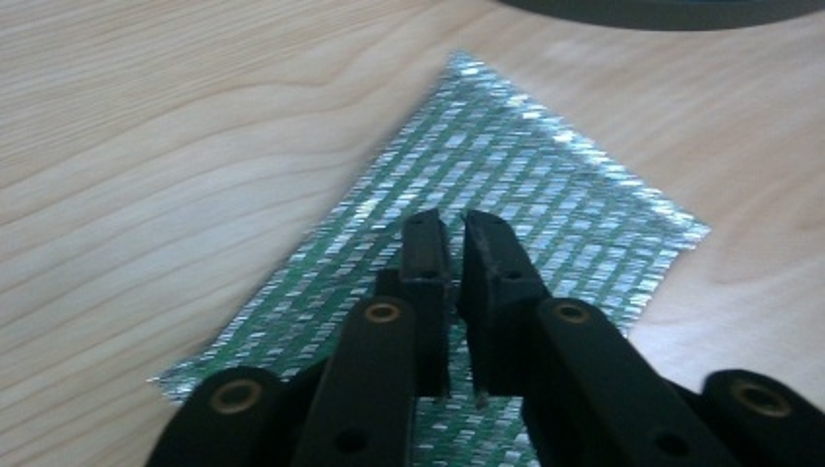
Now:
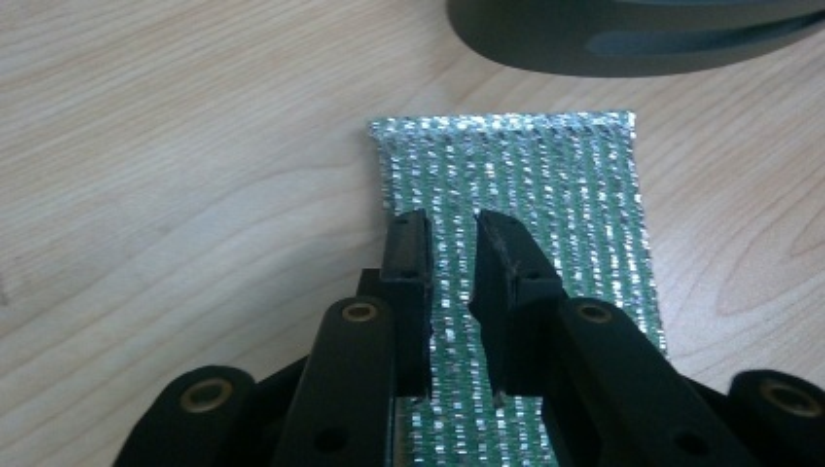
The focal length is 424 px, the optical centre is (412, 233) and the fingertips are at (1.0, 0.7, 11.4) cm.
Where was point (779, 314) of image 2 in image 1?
[781, 291]
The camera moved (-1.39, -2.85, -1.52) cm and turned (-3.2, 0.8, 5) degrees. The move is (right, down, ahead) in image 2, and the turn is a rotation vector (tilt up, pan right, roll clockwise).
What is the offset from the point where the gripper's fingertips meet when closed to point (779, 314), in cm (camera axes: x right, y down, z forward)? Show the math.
In image 1: (781, 291)
Lens distortion: small
With the camera's turn undone = (781, 291) rotated by (3.2, -0.8, -5) degrees = (772, 235)
Disparity in y = 235 − 314 = -79 px
Pixels from centre = 235 − 233 = 2 px
Depth = (focal length × move down − pixels from centre × move ahead) ÷ disparity = (424 × (-2.85) − 2 × (-1.52)) ÷ (-79) = (-1208.4 − (-3.04)) ÷ (-79) = -1205.36 ÷ (-79) = 15.3 cm
Right of the camera ≈ 13.4 cm
Down from the camera ≈ 2.9 cm
From the fingertips = (right, down, depth) − fingertips = (13.4, 2.9, 15.3) − (1.0, 0.7, 11.4) = (12.4, 2.2, 3.9) cm
Between the fingers? no
